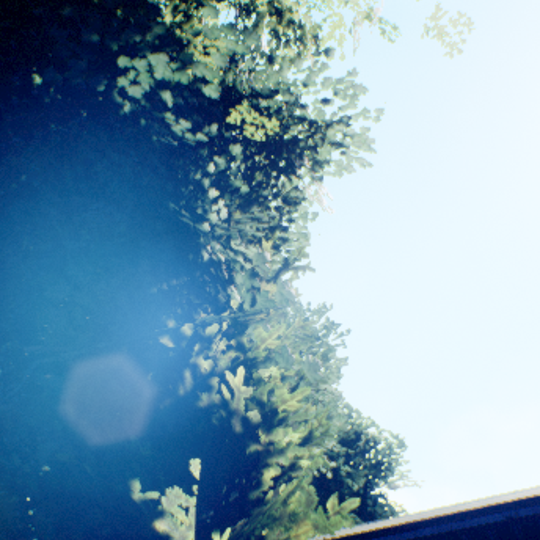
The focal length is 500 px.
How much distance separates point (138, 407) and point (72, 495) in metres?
1.71

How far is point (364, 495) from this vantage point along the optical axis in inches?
828

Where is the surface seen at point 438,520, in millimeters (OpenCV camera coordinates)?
(1517, 2286, 4460)

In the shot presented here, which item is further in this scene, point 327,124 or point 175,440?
point 327,124

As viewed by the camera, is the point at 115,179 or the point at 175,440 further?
the point at 115,179

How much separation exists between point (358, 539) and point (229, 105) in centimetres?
924

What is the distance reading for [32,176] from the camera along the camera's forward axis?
28.5 ft

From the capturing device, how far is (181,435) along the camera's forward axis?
7495 mm

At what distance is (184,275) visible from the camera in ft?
28.8

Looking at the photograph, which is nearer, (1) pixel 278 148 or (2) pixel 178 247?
(2) pixel 178 247

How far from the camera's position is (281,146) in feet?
43.4

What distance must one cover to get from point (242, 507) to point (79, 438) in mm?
2884

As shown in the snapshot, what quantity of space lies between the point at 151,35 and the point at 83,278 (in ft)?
13.5

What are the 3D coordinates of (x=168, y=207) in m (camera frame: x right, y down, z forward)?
(-1.72, -1.00, 8.37)

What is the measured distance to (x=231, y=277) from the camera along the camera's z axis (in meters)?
9.20

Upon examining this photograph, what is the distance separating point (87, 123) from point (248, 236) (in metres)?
3.66

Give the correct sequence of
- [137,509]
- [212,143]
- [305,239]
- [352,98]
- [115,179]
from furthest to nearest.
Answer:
[305,239], [352,98], [212,143], [115,179], [137,509]

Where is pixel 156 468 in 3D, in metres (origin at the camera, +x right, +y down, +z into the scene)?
(-1.81, 3.11, 7.47)

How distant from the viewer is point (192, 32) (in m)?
7.41

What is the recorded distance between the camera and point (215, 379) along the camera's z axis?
7584 mm

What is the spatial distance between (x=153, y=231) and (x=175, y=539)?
5263 millimetres

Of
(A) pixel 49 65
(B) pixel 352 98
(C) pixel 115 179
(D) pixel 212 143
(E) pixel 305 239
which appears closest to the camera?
(A) pixel 49 65

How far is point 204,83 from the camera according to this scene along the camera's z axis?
1068 cm
